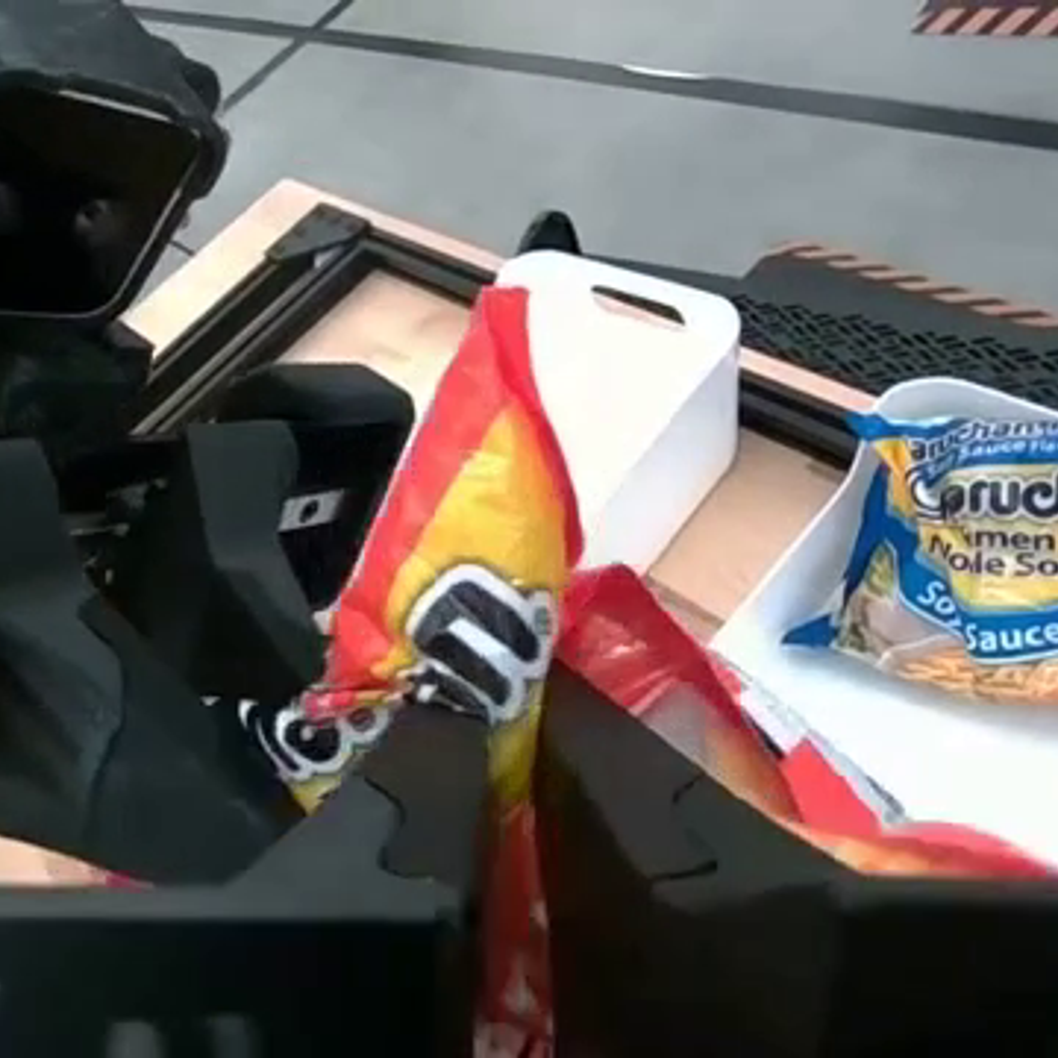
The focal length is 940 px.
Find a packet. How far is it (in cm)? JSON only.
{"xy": [1038, 527], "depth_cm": 31.0}
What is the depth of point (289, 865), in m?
0.061
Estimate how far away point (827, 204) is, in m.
1.734
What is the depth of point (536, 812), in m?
0.093
